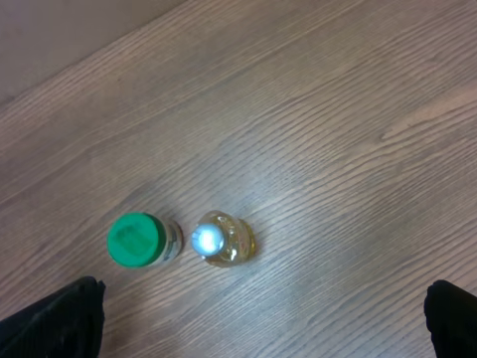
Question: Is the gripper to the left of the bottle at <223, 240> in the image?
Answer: no

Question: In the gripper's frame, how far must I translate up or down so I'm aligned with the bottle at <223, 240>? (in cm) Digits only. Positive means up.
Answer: -14.8

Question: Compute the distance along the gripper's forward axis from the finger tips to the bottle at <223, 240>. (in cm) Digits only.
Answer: 23.5

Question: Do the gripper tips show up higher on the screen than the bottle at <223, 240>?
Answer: no

